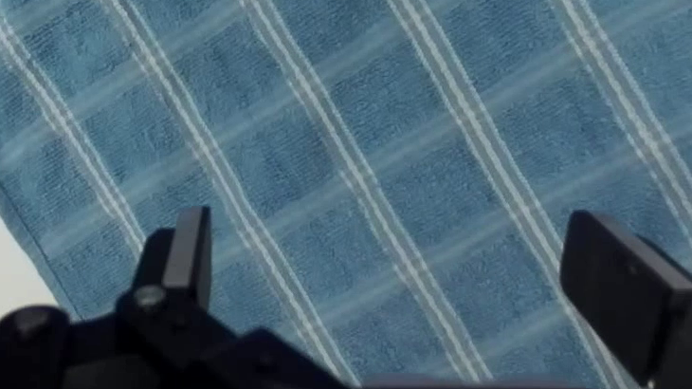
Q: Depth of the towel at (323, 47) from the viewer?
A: 29.7 cm
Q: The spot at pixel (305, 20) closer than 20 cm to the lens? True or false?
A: false
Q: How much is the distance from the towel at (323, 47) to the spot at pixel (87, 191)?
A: 14.0 cm
